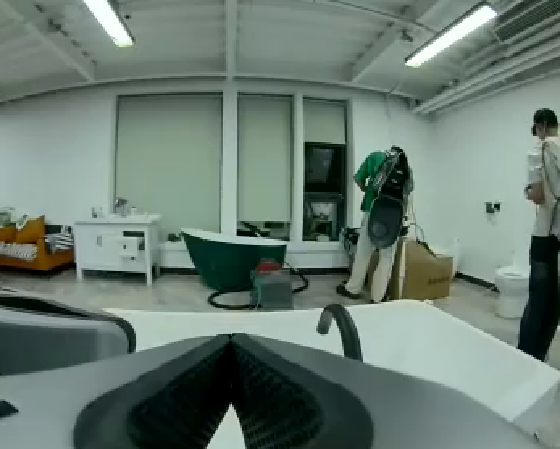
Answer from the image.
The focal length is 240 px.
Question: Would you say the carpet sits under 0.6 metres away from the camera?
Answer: Carpet not found

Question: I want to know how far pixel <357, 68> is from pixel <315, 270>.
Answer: Around 2.96 metres

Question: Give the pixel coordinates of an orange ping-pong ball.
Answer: No orange ping-pong ball in view

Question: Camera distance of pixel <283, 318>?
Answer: Around 1.01 metres

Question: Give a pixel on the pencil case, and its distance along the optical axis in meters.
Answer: No pencil case in view

